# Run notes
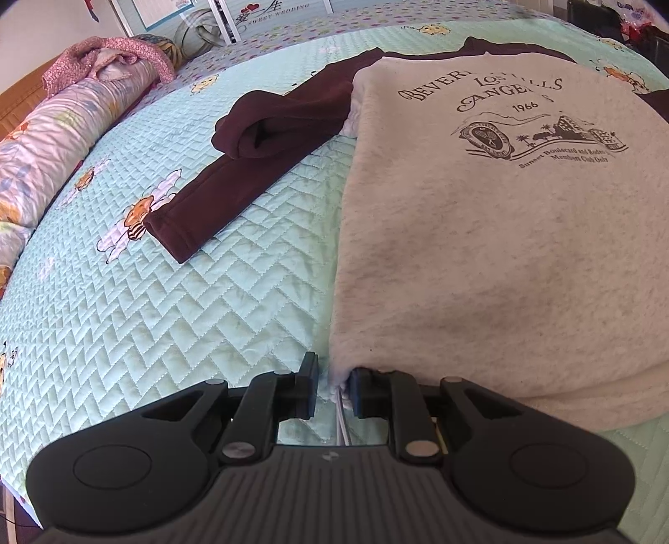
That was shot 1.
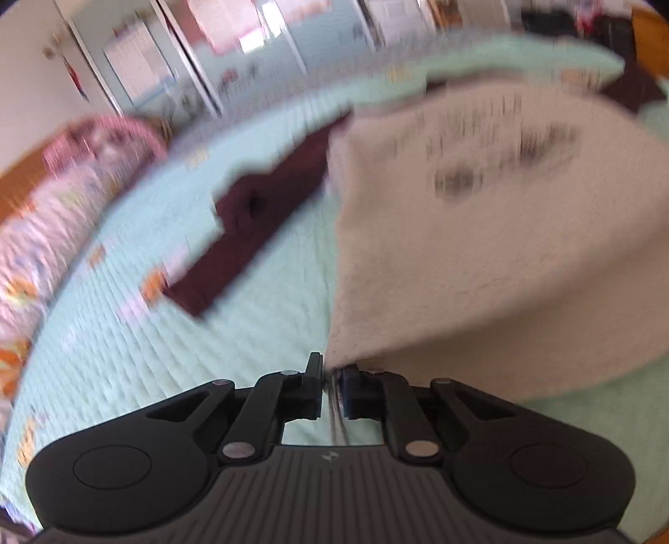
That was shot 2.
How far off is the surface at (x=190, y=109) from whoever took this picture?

about 1937 millimeters

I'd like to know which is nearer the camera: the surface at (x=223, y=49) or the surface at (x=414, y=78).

the surface at (x=414, y=78)

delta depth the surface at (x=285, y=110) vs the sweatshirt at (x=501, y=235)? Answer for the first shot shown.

about 69 millimeters

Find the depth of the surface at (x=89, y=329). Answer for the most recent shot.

about 340 millimeters

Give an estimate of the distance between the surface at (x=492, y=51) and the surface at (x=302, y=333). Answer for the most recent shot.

about 898 millimeters

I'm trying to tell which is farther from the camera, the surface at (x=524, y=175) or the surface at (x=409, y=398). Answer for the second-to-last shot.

the surface at (x=524, y=175)

